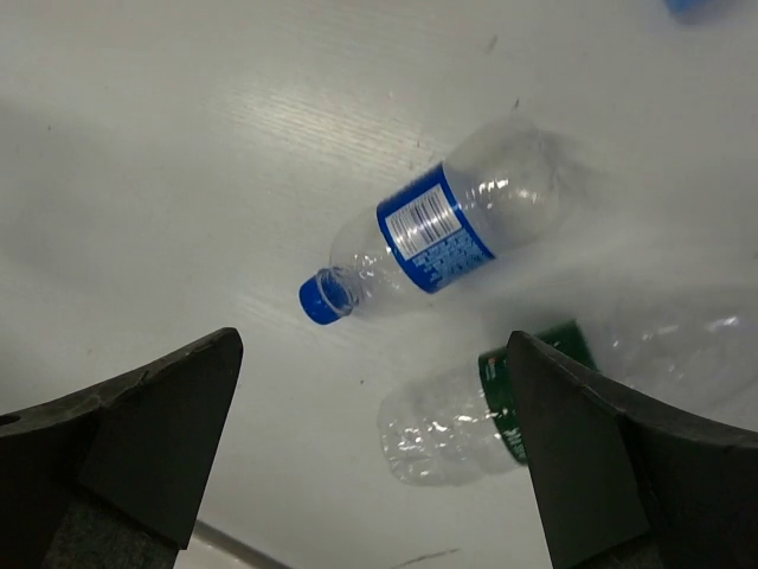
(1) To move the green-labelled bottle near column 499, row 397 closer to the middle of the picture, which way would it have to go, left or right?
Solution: left
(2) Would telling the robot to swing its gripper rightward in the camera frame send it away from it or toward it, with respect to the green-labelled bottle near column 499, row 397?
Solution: toward it
